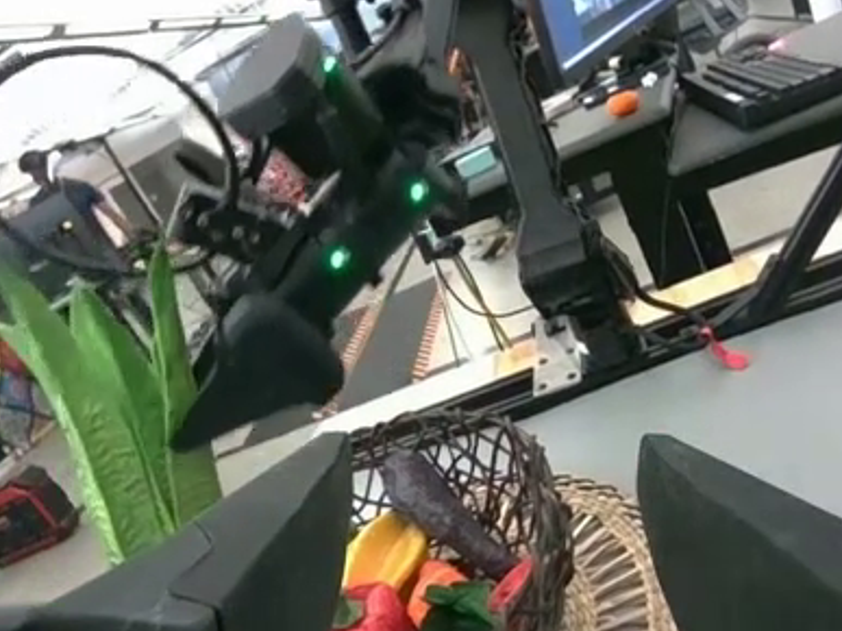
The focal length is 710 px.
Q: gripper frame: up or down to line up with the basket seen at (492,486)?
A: down
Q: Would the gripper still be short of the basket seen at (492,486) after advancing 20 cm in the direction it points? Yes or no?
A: yes
